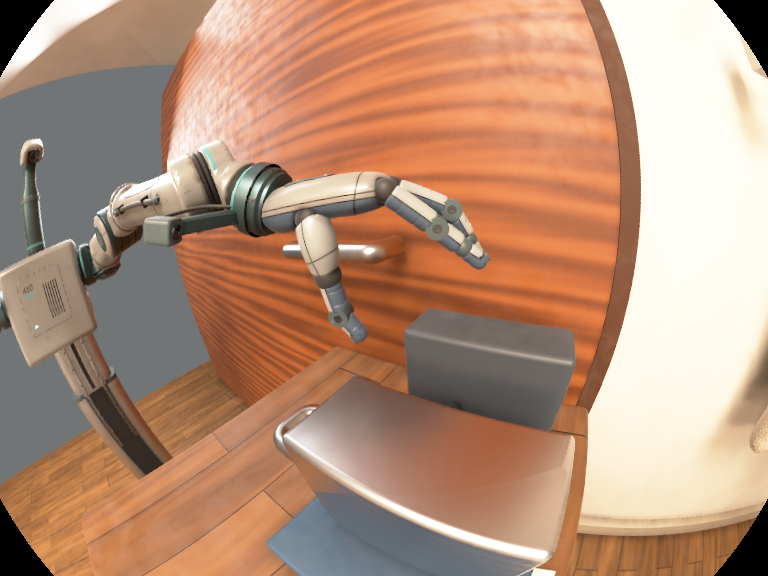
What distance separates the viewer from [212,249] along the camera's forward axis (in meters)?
0.905

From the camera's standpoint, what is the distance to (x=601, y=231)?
24.6 cm

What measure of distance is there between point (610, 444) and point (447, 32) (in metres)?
0.943

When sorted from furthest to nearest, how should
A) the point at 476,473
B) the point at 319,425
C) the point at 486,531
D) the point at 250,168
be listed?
the point at 250,168, the point at 319,425, the point at 476,473, the point at 486,531

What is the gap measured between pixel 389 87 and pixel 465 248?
33.0 centimetres

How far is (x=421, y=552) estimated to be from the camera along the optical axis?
8.8cm

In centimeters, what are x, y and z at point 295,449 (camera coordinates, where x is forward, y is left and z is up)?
(11.0, 4.4, -8.1)

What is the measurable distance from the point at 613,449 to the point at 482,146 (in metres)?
0.793

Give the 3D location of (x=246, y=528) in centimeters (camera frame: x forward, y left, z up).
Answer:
(15.4, 13.3, -23.3)

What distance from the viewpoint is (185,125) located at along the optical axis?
80.1 cm

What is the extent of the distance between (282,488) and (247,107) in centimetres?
80.5

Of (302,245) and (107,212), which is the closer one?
(302,245)

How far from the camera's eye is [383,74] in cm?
32.4

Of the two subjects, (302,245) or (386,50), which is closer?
(302,245)

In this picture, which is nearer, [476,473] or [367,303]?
[476,473]

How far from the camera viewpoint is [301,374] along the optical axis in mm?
403

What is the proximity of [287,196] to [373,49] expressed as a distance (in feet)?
1.192

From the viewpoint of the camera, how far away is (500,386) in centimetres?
18.0

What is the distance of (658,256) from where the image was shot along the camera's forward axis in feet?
0.944

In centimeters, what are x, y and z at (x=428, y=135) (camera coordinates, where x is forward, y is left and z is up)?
(33.1, -6.4, 21.8)

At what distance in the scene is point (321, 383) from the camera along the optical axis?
380 mm

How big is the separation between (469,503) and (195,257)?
143.7 cm

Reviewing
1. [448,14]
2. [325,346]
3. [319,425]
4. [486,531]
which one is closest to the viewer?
[486,531]
